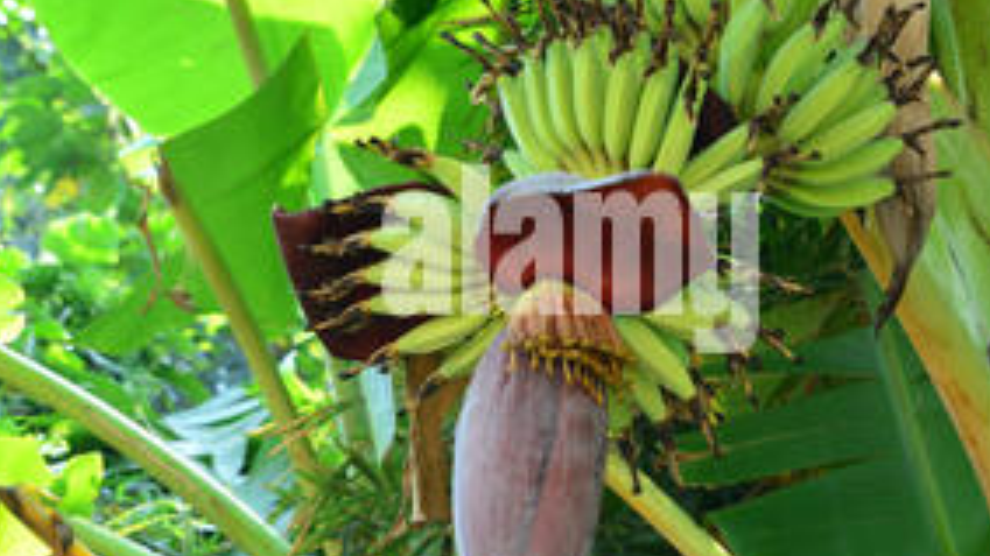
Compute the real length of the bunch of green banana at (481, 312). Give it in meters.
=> A ruler laid along the bunch of green banana at (481, 312) would read about 0.260 m.
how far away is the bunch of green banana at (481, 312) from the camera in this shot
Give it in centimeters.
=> From the lens, the bunch of green banana at (481, 312) is about 164.1 cm away.
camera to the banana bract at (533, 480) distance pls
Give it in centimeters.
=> From the viewpoint of this photo, the banana bract at (533, 480) is 142.8 cm away.
